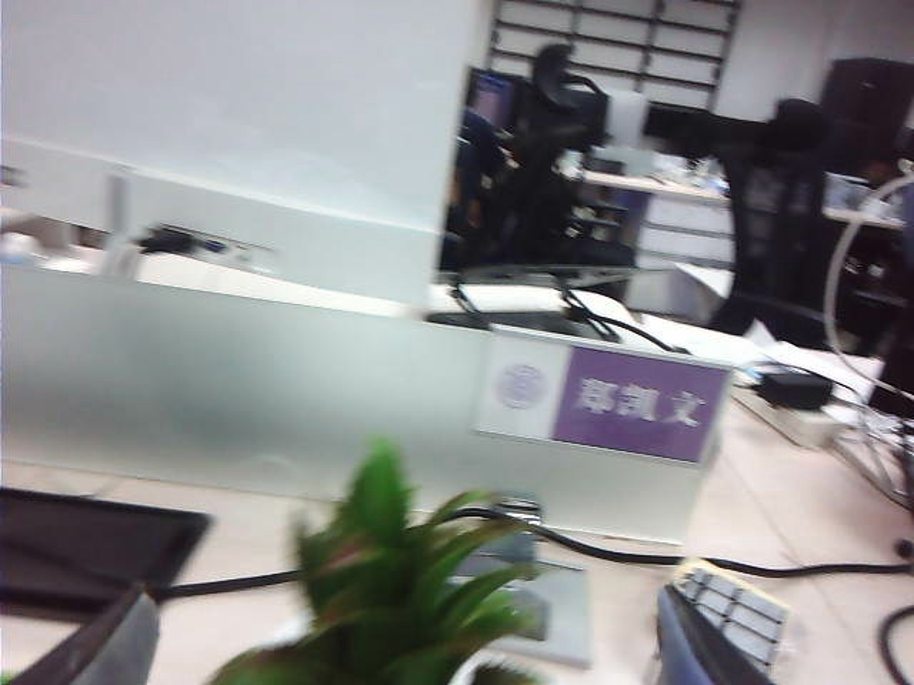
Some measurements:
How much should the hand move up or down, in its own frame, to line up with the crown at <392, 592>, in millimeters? Down by 68 mm
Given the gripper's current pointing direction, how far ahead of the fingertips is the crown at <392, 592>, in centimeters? 5.2 cm
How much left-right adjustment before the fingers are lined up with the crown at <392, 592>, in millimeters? Left by 12 mm
